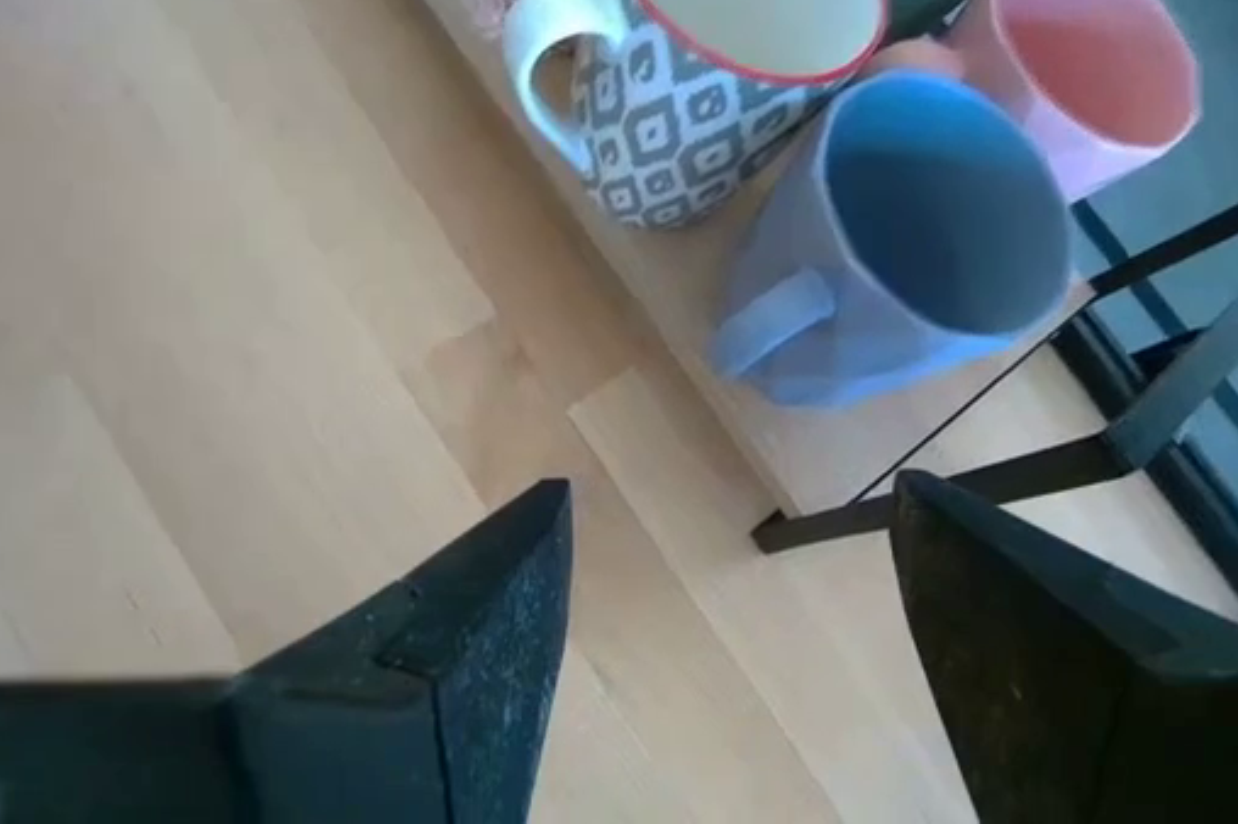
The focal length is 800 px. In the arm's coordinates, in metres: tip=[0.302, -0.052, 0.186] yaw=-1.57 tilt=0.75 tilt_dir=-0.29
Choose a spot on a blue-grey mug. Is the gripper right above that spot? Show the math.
Blue-grey mug: pixel (861, 332)
Going straight down, the gripper lands at: (549, 621)
Offset right in the picture ~ 0.070 m
Offset up in the picture ~ 0.073 m
Picture right, in the arm's axes = (cos(yaw), sin(yaw)) = (cos(-1.57), sin(-1.57)) = (0.001, -1.000)
Picture up, in the arm's axes = (-sin(yaw), cos(yaw)) = (1.000, 0.001)
Move = offset right * picture right + offset up * picture up = 0.070 * (0.001, -1.000) + 0.073 * (1.000, 0.001) = (0.073, -0.070) m
New position = tip + move = (0.302, -0.052) + (0.073, -0.070) = (0.375, -0.122) m
Distance to move = sqrt(0.073**2 + (-0.070)**2) = 0.101 m
Lined up (within 0.02 m)? 0.101 >= 0.02, so no
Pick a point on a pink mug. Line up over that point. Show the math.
Pink mug: pixel (1066, 45)
Going straight down, the gripper lands at: (549, 621)
Offset right in the picture ~ 0.170 m
Offset up in the picture ~ 0.206 m
Picture right, in the arm's axes = (cos(yaw), sin(yaw)) = (cos(-1.57), sin(-1.57)) = (0.001, -1.000)
Picture up, in the arm's axes = (-sin(yaw), cos(yaw)) = (1.000, 0.001)
Move = offset right * picture right + offset up * picture up = 0.170 * (0.001, -1.000) + 0.206 * (1.000, 0.001) = (0.206, -0.170) m
New position = tip + move = (0.302, -0.052) + (0.206, -0.170) = (0.508, -0.222) m
Distance to move = sqrt(0.206**2 + (-0.170)**2) = 0.267 m
Lined up to begin with (within 0.02 m)? 0.267 >= 0.02, so no
